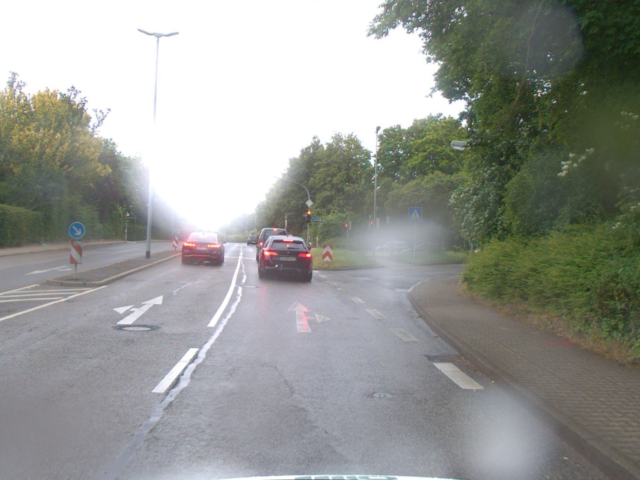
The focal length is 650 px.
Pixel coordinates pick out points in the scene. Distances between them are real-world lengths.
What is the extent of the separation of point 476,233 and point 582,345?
9998mm

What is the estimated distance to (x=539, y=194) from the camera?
15.0 m

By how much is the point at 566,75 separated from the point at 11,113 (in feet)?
138

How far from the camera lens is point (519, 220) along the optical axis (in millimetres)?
15269

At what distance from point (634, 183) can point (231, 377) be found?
603 cm

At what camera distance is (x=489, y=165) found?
19.5 m

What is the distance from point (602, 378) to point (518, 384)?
957 mm

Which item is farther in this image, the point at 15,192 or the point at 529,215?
the point at 15,192

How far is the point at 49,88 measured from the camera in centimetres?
4825

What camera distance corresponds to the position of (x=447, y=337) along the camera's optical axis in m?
10.6

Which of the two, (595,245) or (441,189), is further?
(441,189)

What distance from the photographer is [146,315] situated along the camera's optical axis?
1204 centimetres

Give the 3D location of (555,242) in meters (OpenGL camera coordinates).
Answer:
(4.37, -0.04, -12.03)

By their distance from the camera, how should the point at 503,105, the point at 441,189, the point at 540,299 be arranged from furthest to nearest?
1. the point at 441,189
2. the point at 503,105
3. the point at 540,299

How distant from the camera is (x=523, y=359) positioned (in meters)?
8.04

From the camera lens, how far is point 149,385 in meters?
6.58

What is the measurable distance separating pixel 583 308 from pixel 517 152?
913cm

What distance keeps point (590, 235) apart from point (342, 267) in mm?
18722

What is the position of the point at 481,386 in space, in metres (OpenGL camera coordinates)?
(1.75, -1.52, -7.06)

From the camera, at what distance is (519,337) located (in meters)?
10.0

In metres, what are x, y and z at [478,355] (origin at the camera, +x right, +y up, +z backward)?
(2.05, -1.43, -8.41)

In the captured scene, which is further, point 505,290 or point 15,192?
point 15,192

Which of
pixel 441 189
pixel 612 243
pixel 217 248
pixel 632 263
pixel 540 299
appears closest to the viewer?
pixel 632 263
